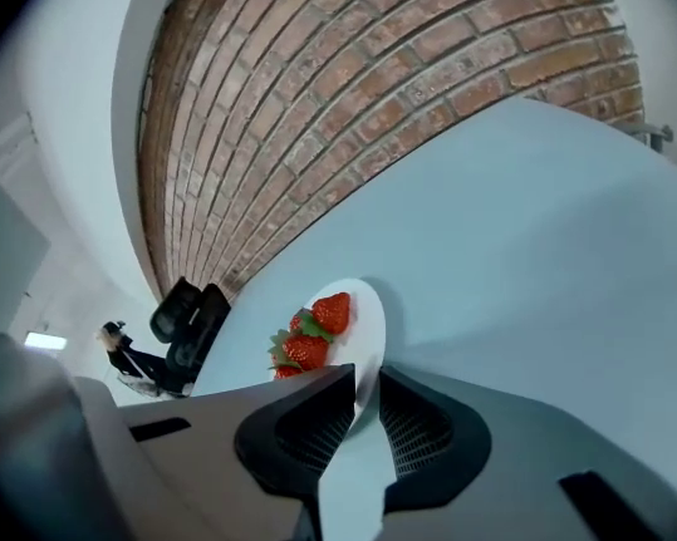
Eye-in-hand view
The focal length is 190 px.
Depth-wise, which is further back, the spot at pixel column 305, row 181 or the spot at pixel column 278, row 320? Answer in a sentence.
Answer:
Comparing the spot at pixel column 305, row 181 with the spot at pixel column 278, row 320, the object at greater depth is the spot at pixel column 305, row 181.
Which is nearer to us in this shot, the spot at pixel column 287, row 255 or the strawberries at column 314, row 333? Answer in a sentence.
Answer:
Comparing how far the spot at pixel column 287, row 255 and the strawberries at column 314, row 333 are from the camera, the nearer is the strawberries at column 314, row 333.
How far is the strawberries at column 314, row 333 from the spot at pixel column 396, row 340? Answer in a sentence.
Answer:
The Euclidean distance from the strawberries at column 314, row 333 to the spot at pixel column 396, row 340 measures 6.2 cm.
Which one is more distant from the lens: the spot at pixel column 333, row 126 or the spot at pixel column 202, row 280? Answer in a sentence.
Answer:
Between the spot at pixel column 333, row 126 and the spot at pixel column 202, row 280, the more distant from the lens is the spot at pixel column 202, row 280.
